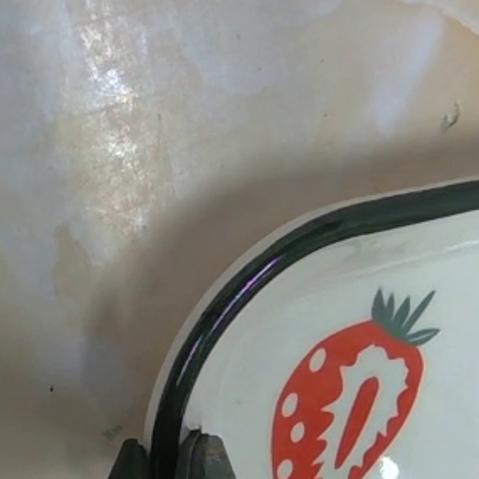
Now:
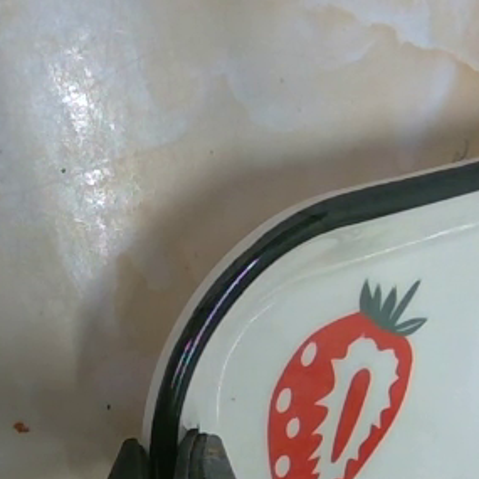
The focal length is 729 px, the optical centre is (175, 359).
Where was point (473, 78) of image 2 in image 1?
[463, 35]
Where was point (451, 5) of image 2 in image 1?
out of view
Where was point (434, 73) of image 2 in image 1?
[417, 29]
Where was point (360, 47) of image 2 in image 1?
[330, 0]
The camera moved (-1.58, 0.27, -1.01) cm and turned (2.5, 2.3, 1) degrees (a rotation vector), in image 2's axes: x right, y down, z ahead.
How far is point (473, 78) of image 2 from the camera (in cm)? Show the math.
In image 1: (463, 35)
Lens distortion: small
With the camera's turn undone = (463, 35) rotated by (-2.5, -2.3, -1) degrees = (420, 72)
Shift in x = 420 - 473 = -53 px
Pixels from centre = 420 - 175 = 245 px
Depth = (focal length * move right - pixels from centre * move ahead) / shift = (729 * (-1.58) - 245 * (-1.01)) / (-53) = (-1151.82 - (-247.45)) / (-53) = -904.37 / (-53) = 17.1 cm
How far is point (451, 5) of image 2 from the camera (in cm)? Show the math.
In image 1: out of view, so can't triangulate
Depth by eye ≈ 15.6 cm
